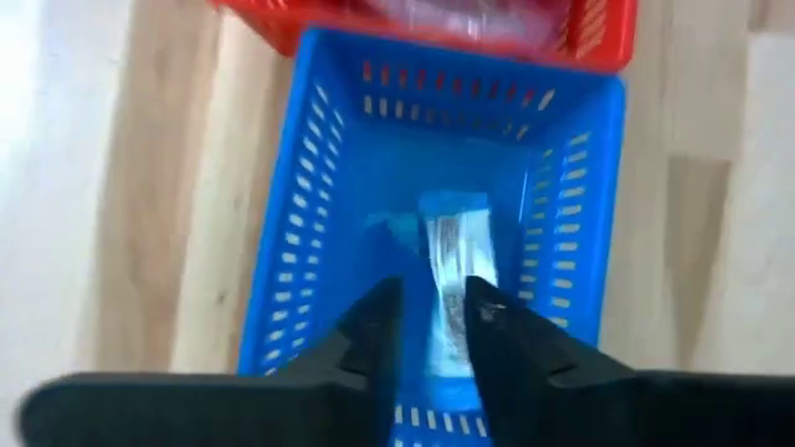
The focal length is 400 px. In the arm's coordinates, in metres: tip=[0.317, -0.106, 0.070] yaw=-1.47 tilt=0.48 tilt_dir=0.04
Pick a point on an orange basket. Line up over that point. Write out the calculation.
Orange basket: pixel (591, 49)
Going straight down, the gripper lands at: (417, 290)
Error right in the image: about 0.066 m
Error up in the image: about 0.094 m
Image right, in the arm's axes = (cos(yaw), sin(yaw)) = (cos(-1.47), sin(-1.47)) = (0.101, -0.995)
Image up, in the arm's axes = (-sin(yaw), cos(yaw)) = (0.995, 0.101)
Move = error right * image right + error up * image up = 0.066 * (0.101, -0.995) + 0.094 * (0.995, 0.101) = (0.100, -0.056) m
New position = tip + move = (0.317, -0.106) + (0.100, -0.056) = (0.417, -0.162) m
Length of the move = sqrt(0.100^2 + (-0.056)^2) = 0.115 m
Lined up to begin with (within 0.02 m)? 0.115 >= 0.02, so no
